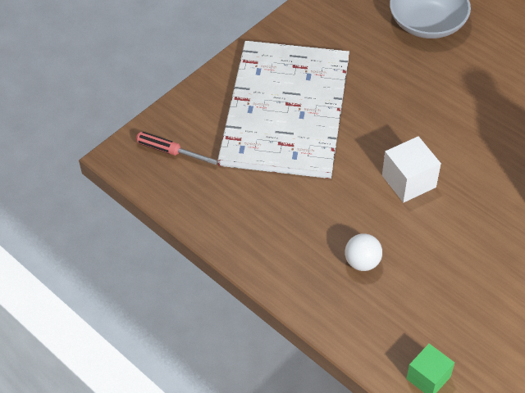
Operator: camera to the cube located at x=411, y=169 distance pls
In feet, please. Answer in a sentence.
Robot: The scene depth at the cube located at x=411, y=169 is 3.8 ft.
Operator: So how far away from us is the book located at x=285, y=110 in this picture? In feet, please. Answer in a sentence.
Robot: Relative to the camera, the book located at x=285, y=110 sits at a depth of 4.1 ft.
Operator: How far does the bowl located at x=431, y=16 lie from the point of view of this shot? In feet, please. Answer in a sentence.
Robot: The z-distance from the camera to the bowl located at x=431, y=16 is 4.5 ft.
Operator: Between the bowl located at x=431, y=16 and point x=497, y=83, how far is it? In feet, please. Answer in a sentence.
Robot: Going straight from point x=497, y=83 to the bowl located at x=431, y=16 covers 0.4 ft.
Operator: In this picture, how far from the camera is the ball located at x=363, y=252? In feet, please. Answer in a sentence.
Robot: The ball located at x=363, y=252 has a depth from the camera of 3.6 ft.
Operator: Are the camera and point x=446, y=364 less than 5 ft apart? True or false?
Robot: True.
Operator: Let me know the depth of point x=323, y=116. In feet, please. Answer in a sentence.
Robot: From where the picture was taken, point x=323, y=116 is about 4.1 ft away.
Operator: Guess how far point x=253, y=169 is from the lens. In feet, please. Answer in a sentence.
Robot: In camera coordinates, point x=253, y=169 has a depth of 4.0 ft.
